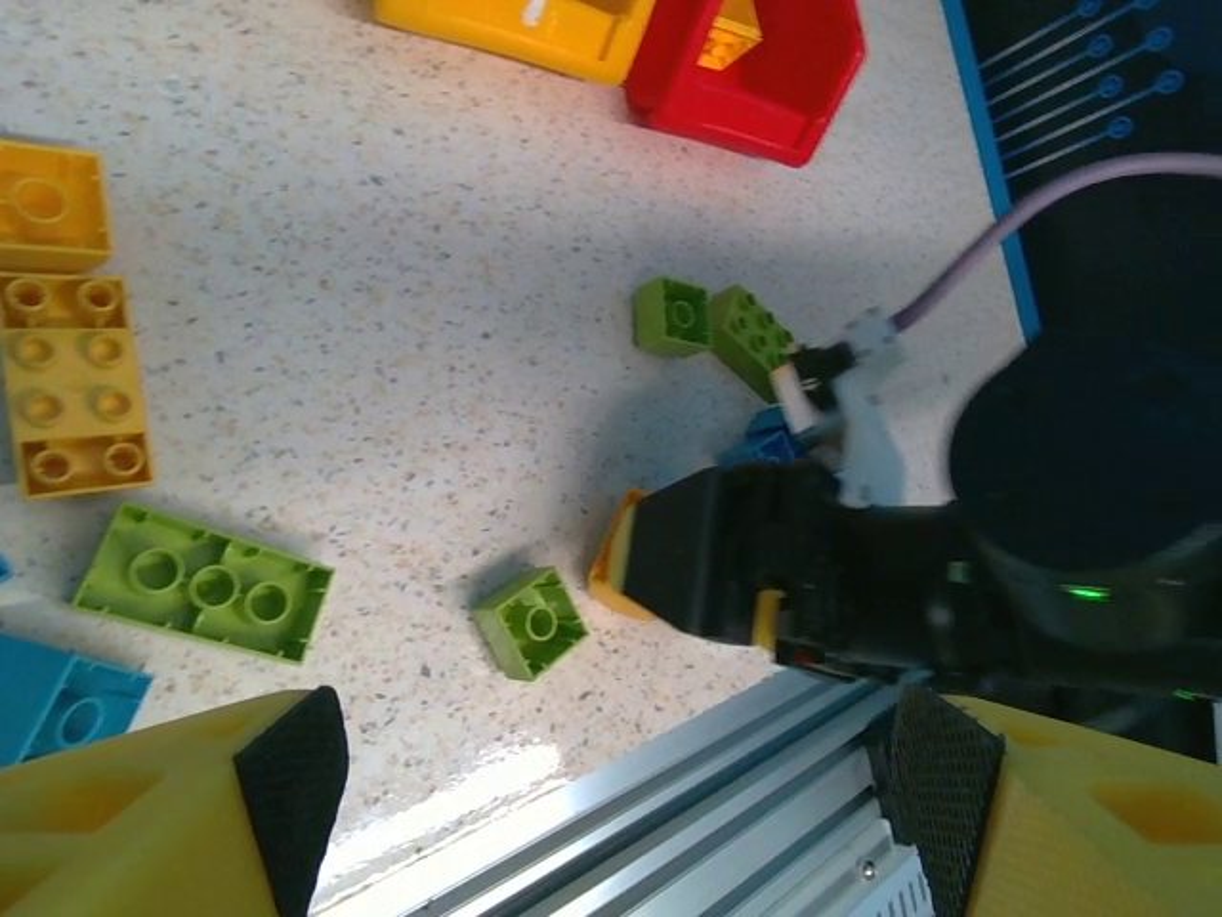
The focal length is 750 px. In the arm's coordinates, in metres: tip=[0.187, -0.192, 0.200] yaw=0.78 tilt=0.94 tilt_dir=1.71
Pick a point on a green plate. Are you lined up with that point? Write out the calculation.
Green plate: at (201, 583)
Where the gripper would land, going straight down: (249, 670)
Offset right in the image ≈ -0.021 m
Offset up in the image ≈ 0.026 m
Image right, in the arm's axes = (cos(yaw), sin(yaw)) = (cos(0.78), sin(0.78)) = (0.711, 0.703)
Image up, in the arm's axes = (-sin(yaw), cos(yaw)) = (-0.703, 0.711)
Move = offset right × image right + offset up × image up = -0.021 × (0.711, 0.703) + 0.026 × (-0.703, 0.711) = (-0.033, 0.004) m
Goal = tip + move = (0.187, -0.192) + (-0.033, 0.004) = (0.154, -0.188) m
Distance to move = √((-0.033)² + 0.004²) = 0.033 m
Lined up (within 0.02 m)? 0.033 ≥ 0.02, so no
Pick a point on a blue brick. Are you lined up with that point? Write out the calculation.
Blue brick: at (58, 698)
Where the gripper would land, going straight down: (249, 670)
Offset right in the image ≈ -0.051 m
Offset up in the image ≈ -0.006 m
Image right, in the arm's axes = (cos(yaw), sin(yaw)) = (cos(0.78), sin(0.78)) = (0.711, 0.703)
Image up, in the arm's axes = (-sin(yaw), cos(yaw)) = (-0.703, 0.711)
Move = offset right × image right + offset up × image up = -0.051 × (0.711, 0.703) + (-0.006) × (-0.703, 0.711) = (-0.032, -0.040) m
Goal = tip + move = (0.187, -0.192) + (-0.032, -0.040) = (0.155, -0.232) m
Distance to move = √((-0.032)² + (-0.040)²) = 0.051 m
Lined up (within 0.02 m)? 0.051 ≥ 0.02, so no
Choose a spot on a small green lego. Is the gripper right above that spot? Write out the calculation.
Small green lego: at (531, 621)
Where the gripper would land, going straight down: (249, 670)
Offset right in the image ≈ 0.097 m
Offset up in the image ≈ 0.017 m
Image right, in the arm's axes = (cos(yaw), sin(yaw)) = (cos(0.78), sin(0.78)) = (0.711, 0.703)
Image up, in the arm's axes = (-sin(yaw), cos(yaw)) = (-0.703, 0.711)
Move = offset right × image right + offset up × image up = 0.097 × (0.711, 0.703) + 0.017 × (-0.703, 0.711) = (0.057, 0.080) m
Goal = tip + move = (0.187, -0.192) + (0.057, 0.080) = (0.244, -0.112) m
Distance to move = √(0.057² + 0.080²) = 0.098 m
Lined up (within 0.02 m)? 0.098 ≥ 0.02, so no
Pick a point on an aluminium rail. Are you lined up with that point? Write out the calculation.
Aluminium rail: at (764, 803)
Where the gripper would land, going straight down: (249, 670)
Offset right in the image ≈ 0.247 m
Offset up in the image ≈ -0.070 m
Image right, in the arm's axes = (cos(yaw), sin(yaw)) = (cos(0.78), sin(0.78)) = (0.711, 0.703)
Image up, in the arm's axes = (-sin(yaw), cos(yaw)) = (-0.703, 0.711)
Move = offset right × image right + offset up × image up = 0.247 × (0.711, 0.703) + (-0.070) × (-0.703, 0.711) = (0.225, 0.124) m
Goal = tip + move = (0.187, -0.192) + (0.225, 0.124) = (0.412, -0.068) m
Distance to move = √(0.225² + 0.124²) = 0.257 m
Lined up (within 0.02 m)? 0.257 ≥ 0.02, so no
